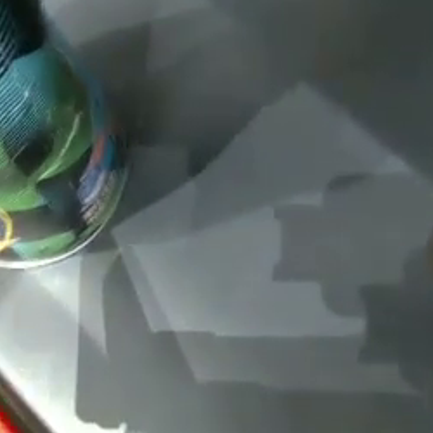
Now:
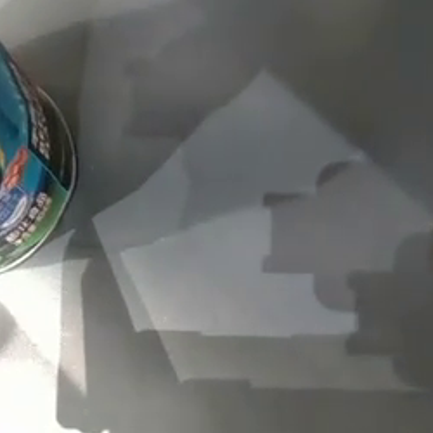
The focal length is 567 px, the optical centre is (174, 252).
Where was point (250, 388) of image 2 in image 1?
[260, 388]
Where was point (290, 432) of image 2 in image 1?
[298, 430]
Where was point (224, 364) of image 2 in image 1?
[236, 364]
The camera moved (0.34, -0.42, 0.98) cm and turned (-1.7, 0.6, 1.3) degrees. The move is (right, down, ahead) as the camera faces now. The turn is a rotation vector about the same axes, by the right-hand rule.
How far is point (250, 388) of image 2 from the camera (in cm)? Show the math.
In image 1: (260, 388)
Lens distortion: small
With the camera's turn undone = (260, 388) rotated by (1.7, -0.6, -1.3) degrees = (256, 368)
Disparity in y = 368 − 388 = -20 px
Pixels from centre = 368 − 252 = 116 px
Depth = (focal length × move down − pixels from centre × move ahead) ÷ disparity = (567 × (-0.42) − 116 × 0.98) ÷ (-20) = (-238.14 − 113.68) ÷ (-20) = -351.82 ÷ (-20) = 17.6 cm
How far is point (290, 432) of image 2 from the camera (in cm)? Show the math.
In image 1: (298, 430)
Lens distortion: small
With the camera's turn undone = (298, 430) rotated by (1.7, -0.6, -1.3) degrees = (295, 409)
Disparity in y = 409 − 432 = -23 px
Pixels from centre = 409 − 252 = 157 px
Depth = (focal length × move down − pixels from centre × move ahead) ÷ disparity = (567 × (-0.42) − 157 × 0.98) ÷ (-23) = (-238.14 − 153.86) ÷ (-23) = -392 ÷ (-23) = 17.0 cm
